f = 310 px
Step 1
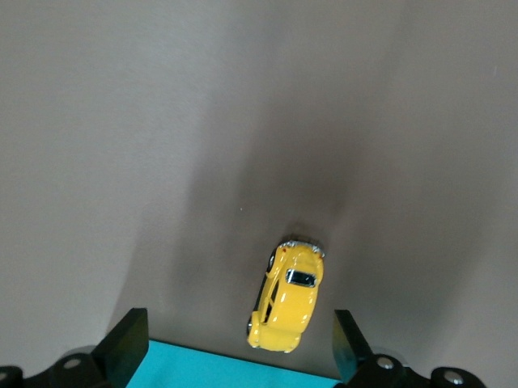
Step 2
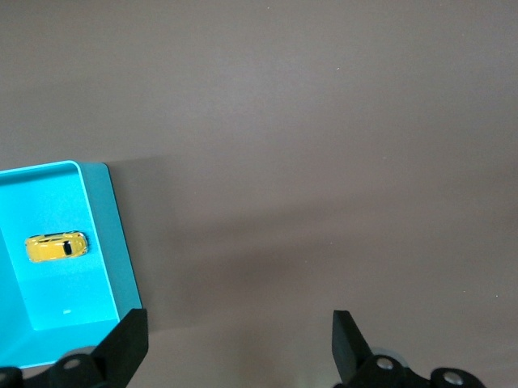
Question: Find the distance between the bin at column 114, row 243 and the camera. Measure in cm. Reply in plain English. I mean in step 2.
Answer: From where the picture was taken, the bin at column 114, row 243 is about 53.7 centimeters away.

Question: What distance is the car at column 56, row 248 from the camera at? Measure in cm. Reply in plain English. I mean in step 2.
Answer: The estimated depth of the car at column 56, row 248 from the camera is 54.7 centimeters.

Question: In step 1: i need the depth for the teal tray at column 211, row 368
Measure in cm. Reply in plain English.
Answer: The teal tray at column 211, row 368 appears at a camera distance of 28.1 centimeters.

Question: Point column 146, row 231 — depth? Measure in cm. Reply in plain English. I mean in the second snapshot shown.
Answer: Along the camera's viewing axis, point column 146, row 231 is 58.1 centimeters out.

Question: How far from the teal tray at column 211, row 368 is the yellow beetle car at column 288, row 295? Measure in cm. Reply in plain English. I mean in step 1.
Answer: The yellow beetle car at column 288, row 295 and the teal tray at column 211, row 368 sit about 10.2 centimeters from each other.

